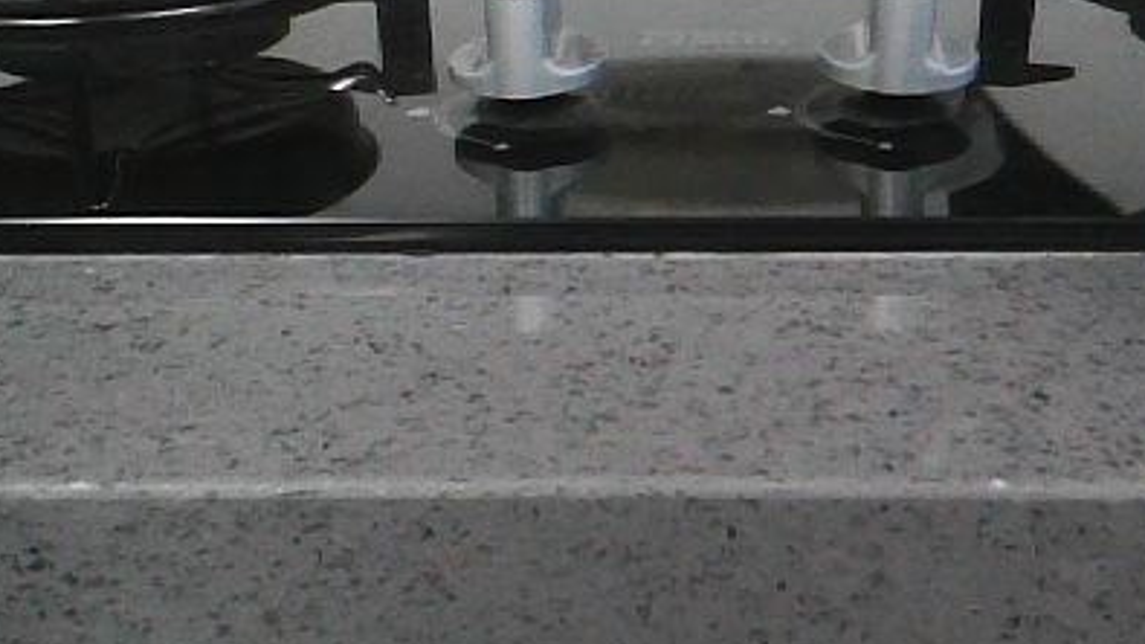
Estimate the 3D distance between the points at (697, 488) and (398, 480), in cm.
4.9
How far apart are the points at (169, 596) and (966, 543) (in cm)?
13.4
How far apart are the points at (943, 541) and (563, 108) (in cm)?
17.1
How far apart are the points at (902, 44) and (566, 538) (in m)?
0.162
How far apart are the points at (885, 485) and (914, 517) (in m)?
0.007
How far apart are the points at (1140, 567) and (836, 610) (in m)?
0.051
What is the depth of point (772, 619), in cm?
24.1
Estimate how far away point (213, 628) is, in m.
0.244
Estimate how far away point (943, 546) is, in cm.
23.4
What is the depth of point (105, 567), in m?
0.239
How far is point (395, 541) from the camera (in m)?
0.236
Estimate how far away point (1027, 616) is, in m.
0.240
